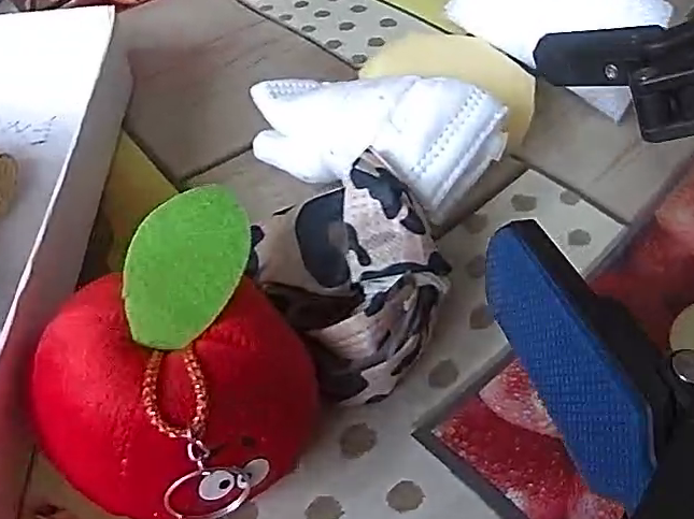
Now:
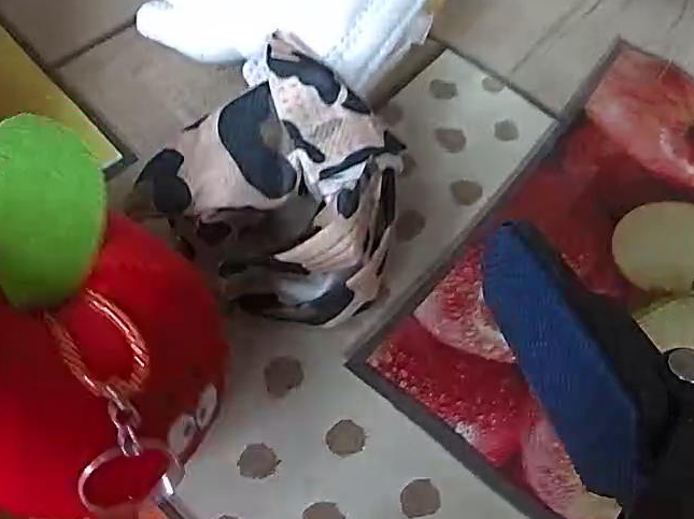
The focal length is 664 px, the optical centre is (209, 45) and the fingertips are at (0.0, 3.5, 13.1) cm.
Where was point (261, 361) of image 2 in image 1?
[339, 427]
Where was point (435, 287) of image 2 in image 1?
[500, 372]
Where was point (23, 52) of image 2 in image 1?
[154, 168]
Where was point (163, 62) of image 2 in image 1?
[276, 181]
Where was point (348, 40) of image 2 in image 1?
[427, 157]
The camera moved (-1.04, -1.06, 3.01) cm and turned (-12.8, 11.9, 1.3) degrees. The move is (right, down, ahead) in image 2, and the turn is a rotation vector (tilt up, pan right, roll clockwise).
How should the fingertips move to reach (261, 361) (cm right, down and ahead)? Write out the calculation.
Same point in image 1: (339, 427)
Lens distortion: too large to triangulate
Estimated depth ≈ 14.3 cm
Right of the camera ≈ 1.2 cm
Down from the camera ≈ 7.4 cm
From the fingertips = (right, down, depth) − fingertips = (1.2, 7.4, 14.3) − (0.0, 3.5, 13.1) = (1.2, 3.9, 1.2) cm
If I closed now, would that point be between the fingertips? no
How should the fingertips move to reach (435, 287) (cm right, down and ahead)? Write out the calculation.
Same point in image 1: (500, 372)
Lens distortion: too large to triangulate
Estimated depth ≈ 15.3 cm
Right of the camera ≈ 5.7 cm
Down from the camera ≈ 6.1 cm
From the fingertips = (right, down, depth) − fingertips = (5.7, 6.1, 15.3) − (0.0, 3.5, 13.1) = (5.7, 2.6, 2.2) cm
If I closed now, would that point be between the fingertips? no
